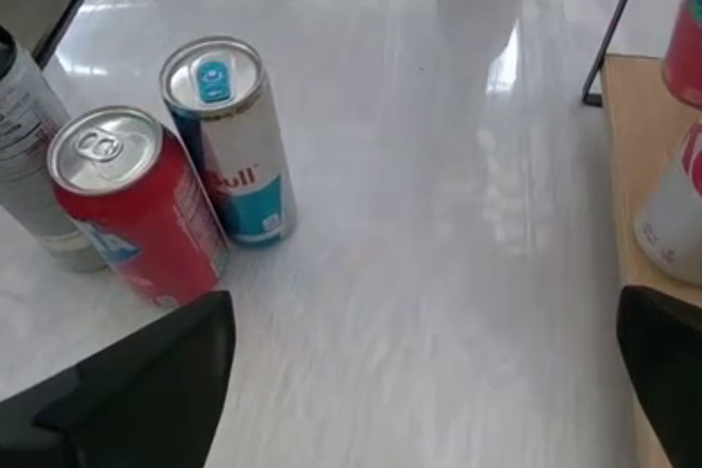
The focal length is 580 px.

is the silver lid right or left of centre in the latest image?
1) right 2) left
2
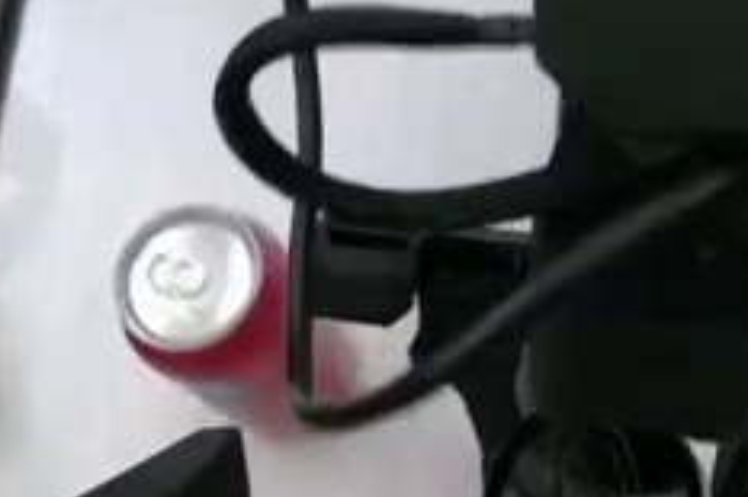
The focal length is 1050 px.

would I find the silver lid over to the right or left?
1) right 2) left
2
